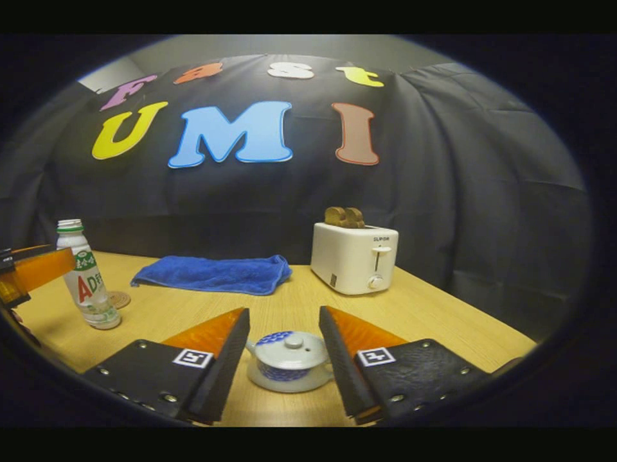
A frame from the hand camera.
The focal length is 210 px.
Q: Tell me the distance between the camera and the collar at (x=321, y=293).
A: This photo doesn't show any collar.
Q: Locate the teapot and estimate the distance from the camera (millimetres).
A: (x=289, y=370), 117 mm
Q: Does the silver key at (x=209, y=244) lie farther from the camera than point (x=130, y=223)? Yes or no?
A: I can't spot any silver key.
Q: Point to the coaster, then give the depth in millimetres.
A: (x=118, y=299), 224 mm
